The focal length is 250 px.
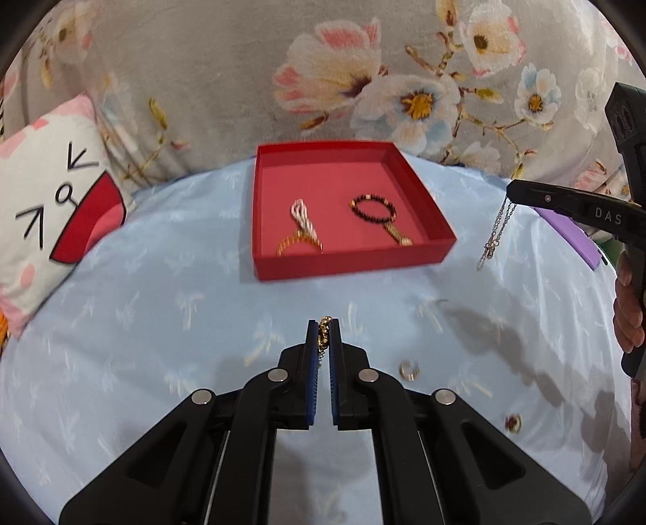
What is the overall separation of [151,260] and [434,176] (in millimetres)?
498

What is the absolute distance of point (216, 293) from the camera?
10.26 inches

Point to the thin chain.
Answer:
(494, 234)

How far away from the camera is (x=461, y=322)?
24.2 centimetres

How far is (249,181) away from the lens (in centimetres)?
40.0

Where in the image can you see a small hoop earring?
[409,370]

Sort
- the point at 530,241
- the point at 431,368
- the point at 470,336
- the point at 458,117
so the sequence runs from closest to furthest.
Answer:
the point at 431,368 → the point at 470,336 → the point at 530,241 → the point at 458,117

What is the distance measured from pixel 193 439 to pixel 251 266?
25.9cm

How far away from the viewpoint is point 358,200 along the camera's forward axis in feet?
1.210

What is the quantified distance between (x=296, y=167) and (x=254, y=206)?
0.164m

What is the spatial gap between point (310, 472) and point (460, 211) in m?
0.424

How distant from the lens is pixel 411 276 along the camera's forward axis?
29.2 centimetres

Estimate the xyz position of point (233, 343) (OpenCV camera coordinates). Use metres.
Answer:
(-0.086, 0.078, 0.218)

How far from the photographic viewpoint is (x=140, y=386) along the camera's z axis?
168mm

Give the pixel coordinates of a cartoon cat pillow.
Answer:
(53, 225)

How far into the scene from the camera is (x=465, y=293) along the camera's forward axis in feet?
0.896

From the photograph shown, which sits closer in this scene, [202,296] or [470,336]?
[470,336]

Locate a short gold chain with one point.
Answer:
(324, 330)

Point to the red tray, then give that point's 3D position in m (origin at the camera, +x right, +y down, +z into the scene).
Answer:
(351, 260), at (0.031, -0.002, 0.268)

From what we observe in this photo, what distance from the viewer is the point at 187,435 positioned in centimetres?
4.3

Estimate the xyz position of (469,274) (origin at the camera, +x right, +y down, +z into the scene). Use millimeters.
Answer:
(198, 17, 295)

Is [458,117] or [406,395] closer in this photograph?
[406,395]
